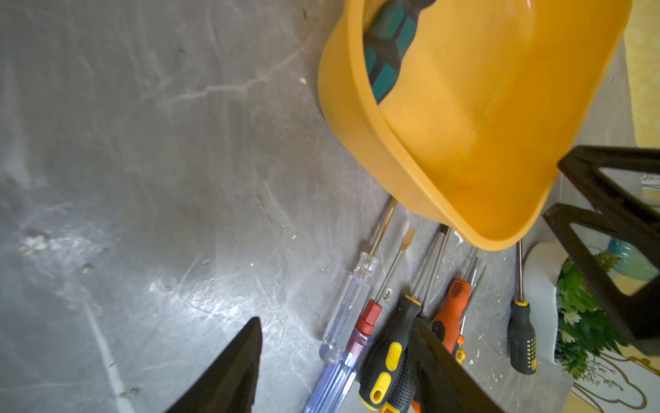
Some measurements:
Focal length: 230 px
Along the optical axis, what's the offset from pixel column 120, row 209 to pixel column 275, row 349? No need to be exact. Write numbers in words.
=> Five centimetres
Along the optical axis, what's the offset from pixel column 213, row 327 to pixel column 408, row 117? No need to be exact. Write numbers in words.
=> Four centimetres
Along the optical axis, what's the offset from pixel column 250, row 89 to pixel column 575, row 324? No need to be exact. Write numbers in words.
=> Fifteen centimetres
